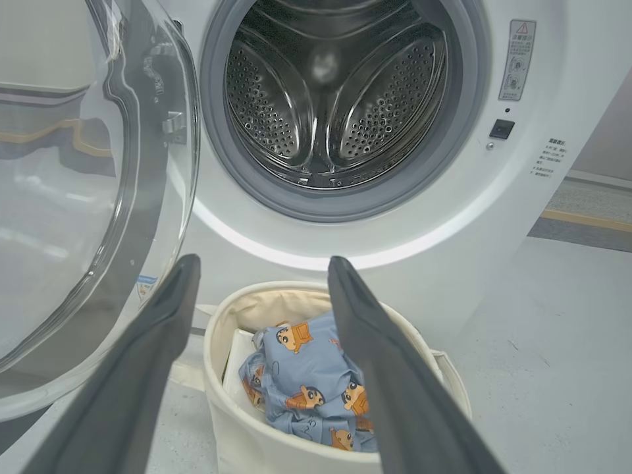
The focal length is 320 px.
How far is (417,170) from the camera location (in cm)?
44.8

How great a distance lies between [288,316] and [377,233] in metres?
0.203

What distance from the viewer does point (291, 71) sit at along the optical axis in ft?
2.124

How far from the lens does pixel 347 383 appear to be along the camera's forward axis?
0.411 meters

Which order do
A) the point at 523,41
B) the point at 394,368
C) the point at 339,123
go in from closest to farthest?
the point at 394,368, the point at 523,41, the point at 339,123

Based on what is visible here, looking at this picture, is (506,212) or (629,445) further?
(629,445)

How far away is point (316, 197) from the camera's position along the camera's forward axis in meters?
0.496

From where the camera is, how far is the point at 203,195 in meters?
0.464

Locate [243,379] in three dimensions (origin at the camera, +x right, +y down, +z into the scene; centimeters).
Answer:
(-10.5, 20.8, 46.7)

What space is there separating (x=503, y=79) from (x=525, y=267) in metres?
0.825

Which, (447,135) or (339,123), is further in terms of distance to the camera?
(339,123)

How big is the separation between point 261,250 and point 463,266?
0.309 metres

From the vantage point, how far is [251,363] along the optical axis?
0.476m

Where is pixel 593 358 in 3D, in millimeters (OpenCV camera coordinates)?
(632, 277, 796)

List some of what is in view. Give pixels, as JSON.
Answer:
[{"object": "washing machine door", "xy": [19, 197]}]

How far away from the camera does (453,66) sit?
1.230 feet

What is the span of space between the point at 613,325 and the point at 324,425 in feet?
2.973

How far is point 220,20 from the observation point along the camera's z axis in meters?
0.328
